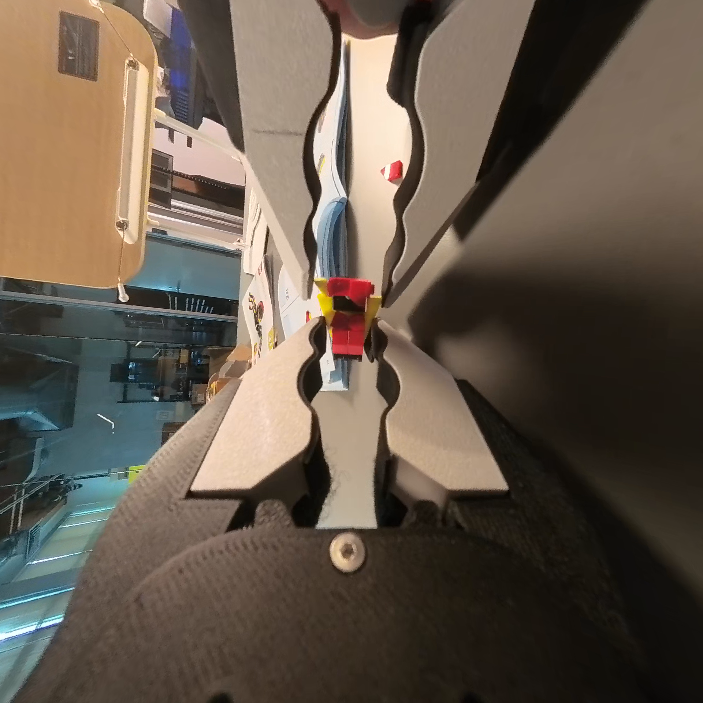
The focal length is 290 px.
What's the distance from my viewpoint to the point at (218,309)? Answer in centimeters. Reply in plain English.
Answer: In this image, the depth of the point at (218,309) is roughly 495.5 centimeters.
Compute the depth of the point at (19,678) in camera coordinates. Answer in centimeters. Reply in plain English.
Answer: Relative to the camera, the point at (19,678) sits at a depth of 296.5 centimeters.
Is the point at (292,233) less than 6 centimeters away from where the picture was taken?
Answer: No.
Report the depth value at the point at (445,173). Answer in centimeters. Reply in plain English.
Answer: From the viewpoint of this photo, the point at (445,173) is 9.4 centimeters away.
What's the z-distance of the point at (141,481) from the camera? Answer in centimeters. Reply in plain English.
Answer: Relative to the camera, the point at (141,481) sits at a depth of 6.5 centimeters.
